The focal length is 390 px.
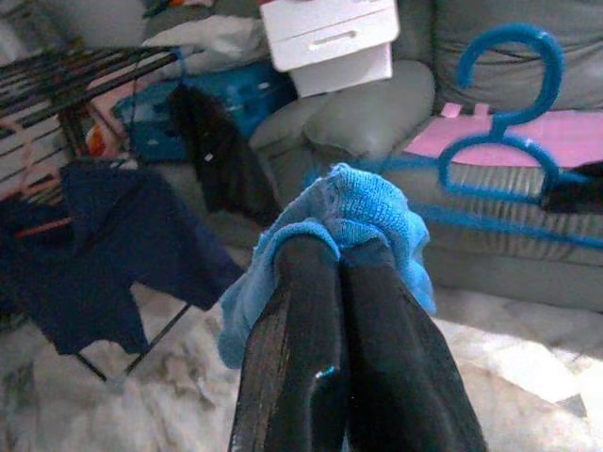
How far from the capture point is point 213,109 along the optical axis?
891mm

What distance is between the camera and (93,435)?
1.07 m

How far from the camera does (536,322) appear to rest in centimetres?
100.6

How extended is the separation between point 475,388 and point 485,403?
0.130 feet

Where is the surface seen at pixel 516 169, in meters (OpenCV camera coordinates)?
(0.485, -0.133, 0.863)

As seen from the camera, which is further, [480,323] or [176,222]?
[480,323]

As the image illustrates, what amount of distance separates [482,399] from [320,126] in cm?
78.1

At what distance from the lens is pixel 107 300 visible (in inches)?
32.78

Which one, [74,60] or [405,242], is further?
[74,60]

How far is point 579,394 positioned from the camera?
0.86m

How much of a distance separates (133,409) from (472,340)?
974 mm

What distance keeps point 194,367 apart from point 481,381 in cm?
80.5

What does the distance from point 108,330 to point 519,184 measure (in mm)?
979

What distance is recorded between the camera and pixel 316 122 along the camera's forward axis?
103.0 cm

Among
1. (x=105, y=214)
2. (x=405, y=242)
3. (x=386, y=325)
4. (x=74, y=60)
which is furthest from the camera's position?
(x=74, y=60)

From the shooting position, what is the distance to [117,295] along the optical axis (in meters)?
0.83

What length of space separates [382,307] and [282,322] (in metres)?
0.02

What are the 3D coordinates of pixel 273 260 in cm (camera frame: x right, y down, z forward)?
(-0.7, 0.8, 9.4)

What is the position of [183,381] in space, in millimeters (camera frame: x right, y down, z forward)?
(-358, 459, 1133)

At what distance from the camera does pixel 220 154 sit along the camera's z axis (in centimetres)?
88.4

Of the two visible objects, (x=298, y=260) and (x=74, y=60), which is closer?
(x=298, y=260)

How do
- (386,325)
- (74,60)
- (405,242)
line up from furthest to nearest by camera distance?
(74,60)
(405,242)
(386,325)

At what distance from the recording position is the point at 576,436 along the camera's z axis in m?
0.80
